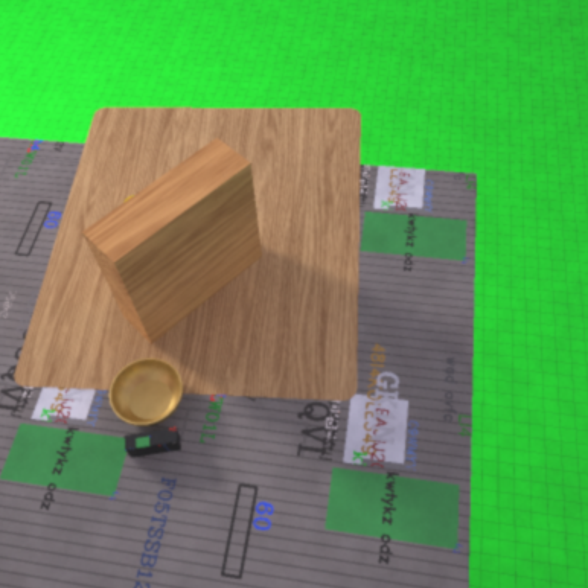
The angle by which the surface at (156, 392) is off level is 0°.
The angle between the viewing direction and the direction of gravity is 34°.
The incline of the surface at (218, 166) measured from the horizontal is 0°.
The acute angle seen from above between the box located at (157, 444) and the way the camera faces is 83°.
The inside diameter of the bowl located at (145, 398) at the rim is 8.2 centimetres.
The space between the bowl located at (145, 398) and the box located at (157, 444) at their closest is 0.9 centimetres.
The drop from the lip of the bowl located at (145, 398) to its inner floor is 2.4 centimetres.
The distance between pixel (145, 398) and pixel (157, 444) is 7.7 centimetres.
